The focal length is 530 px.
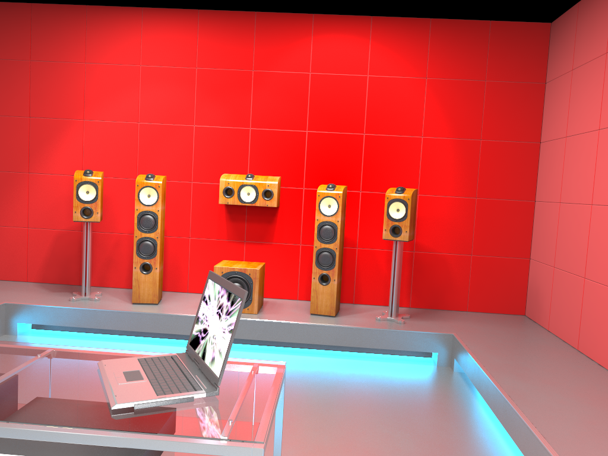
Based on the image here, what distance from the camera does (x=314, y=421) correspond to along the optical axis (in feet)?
9.35

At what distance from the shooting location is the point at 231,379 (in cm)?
154

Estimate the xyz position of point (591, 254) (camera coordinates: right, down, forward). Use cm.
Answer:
(191, 18, 351)

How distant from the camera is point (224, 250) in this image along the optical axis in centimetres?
472

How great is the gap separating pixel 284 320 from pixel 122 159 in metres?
2.11

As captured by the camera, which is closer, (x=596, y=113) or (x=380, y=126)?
(x=596, y=113)

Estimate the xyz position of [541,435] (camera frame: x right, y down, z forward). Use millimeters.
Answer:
(1025, 894, 2269)

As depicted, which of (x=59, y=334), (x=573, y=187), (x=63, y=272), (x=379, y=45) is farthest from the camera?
(x=63, y=272)

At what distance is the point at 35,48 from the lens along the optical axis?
4.68m

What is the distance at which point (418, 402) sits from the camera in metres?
3.19

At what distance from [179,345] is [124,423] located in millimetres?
2904

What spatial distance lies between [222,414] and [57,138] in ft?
13.7

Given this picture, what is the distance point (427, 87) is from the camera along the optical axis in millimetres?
4513

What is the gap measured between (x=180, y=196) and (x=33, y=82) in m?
1.66

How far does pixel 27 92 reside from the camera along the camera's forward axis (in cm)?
471

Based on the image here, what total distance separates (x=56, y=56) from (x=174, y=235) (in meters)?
1.90

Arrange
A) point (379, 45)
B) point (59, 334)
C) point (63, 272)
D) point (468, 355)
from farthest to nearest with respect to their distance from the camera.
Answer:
1. point (63, 272)
2. point (379, 45)
3. point (59, 334)
4. point (468, 355)

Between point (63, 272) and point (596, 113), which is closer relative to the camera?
point (596, 113)

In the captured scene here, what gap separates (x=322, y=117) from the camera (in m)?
4.58

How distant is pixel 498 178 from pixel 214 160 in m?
2.48

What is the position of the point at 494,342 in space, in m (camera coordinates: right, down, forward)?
(1.33, 0.80, 3.69)

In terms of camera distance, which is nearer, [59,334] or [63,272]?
[59,334]

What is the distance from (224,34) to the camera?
4.58 m
